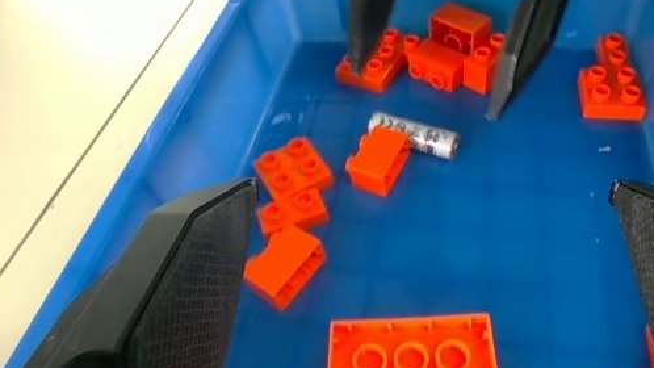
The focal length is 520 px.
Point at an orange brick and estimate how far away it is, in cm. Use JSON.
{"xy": [277, 274], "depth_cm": 21.2}
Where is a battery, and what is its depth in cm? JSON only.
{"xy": [427, 138], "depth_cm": 25.5}
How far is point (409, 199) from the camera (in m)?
0.25
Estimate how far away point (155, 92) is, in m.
0.31
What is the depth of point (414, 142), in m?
0.26
